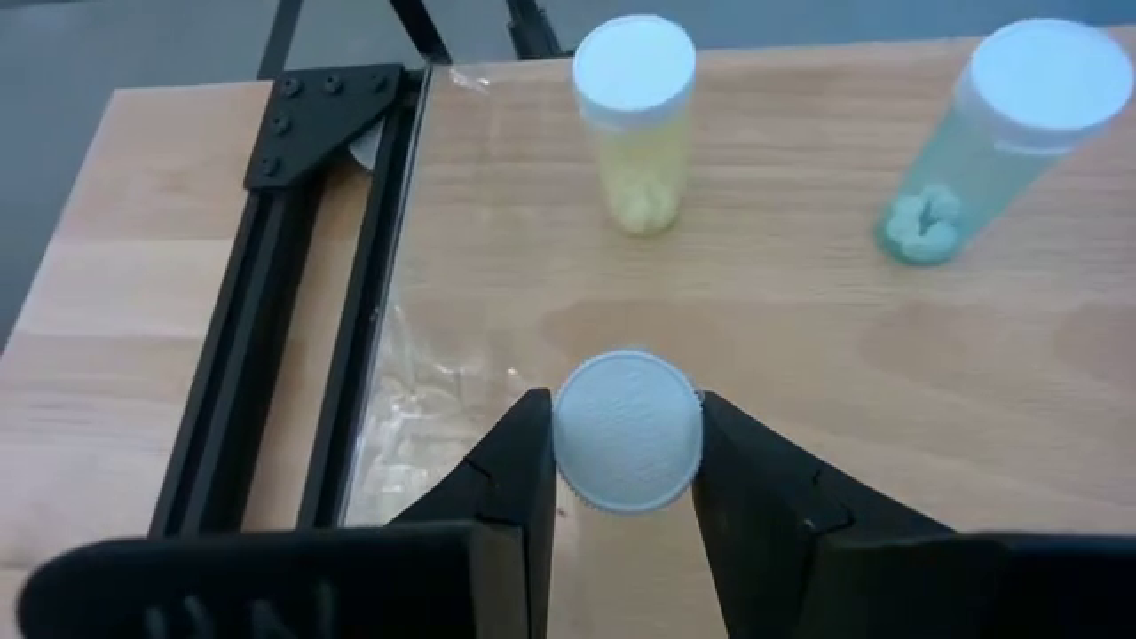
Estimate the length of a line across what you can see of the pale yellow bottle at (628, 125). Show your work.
Physical size: about 2.3 cm
Edges: (588, 125), (687, 125)
Size in the image = 687 - 588 = 99 px
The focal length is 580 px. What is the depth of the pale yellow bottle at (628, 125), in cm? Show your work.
Distance = focal length * physical size / size in the image = 580 * 2.3 / 99 = 13.5 cm
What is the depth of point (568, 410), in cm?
10.0
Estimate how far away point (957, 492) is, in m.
0.141
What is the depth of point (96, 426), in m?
0.233
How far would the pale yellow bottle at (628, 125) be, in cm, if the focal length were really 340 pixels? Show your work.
Distance = focal length * physical size / size in the image = 340 * 2.3 / 99 = 7.9 cm
